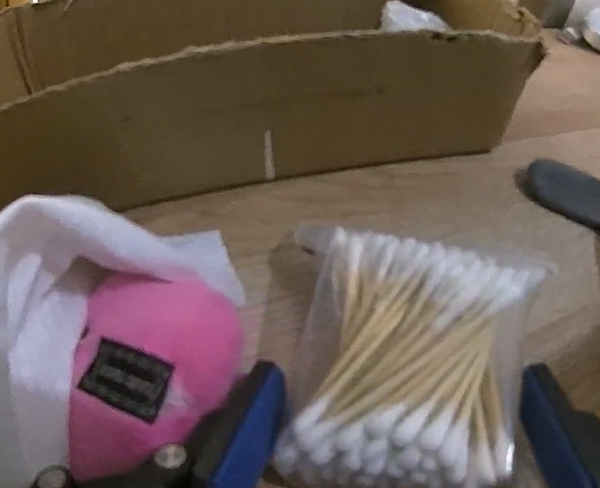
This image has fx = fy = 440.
**Question:** Depth comparison between the surface at (66,265) and the surface at (377,184): which is farther?
**Answer:** the surface at (377,184)

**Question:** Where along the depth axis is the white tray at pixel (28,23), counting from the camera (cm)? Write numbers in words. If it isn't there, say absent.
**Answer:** absent

**Question:** Is the surface at (575,90) at less than 10 centimetres from the camera? Write 1 for yes and 0 for no.
**Answer:** 0

**Question:** Is there a pink plush in view? Write 1 for yes and 0 for no.
**Answer:** 1

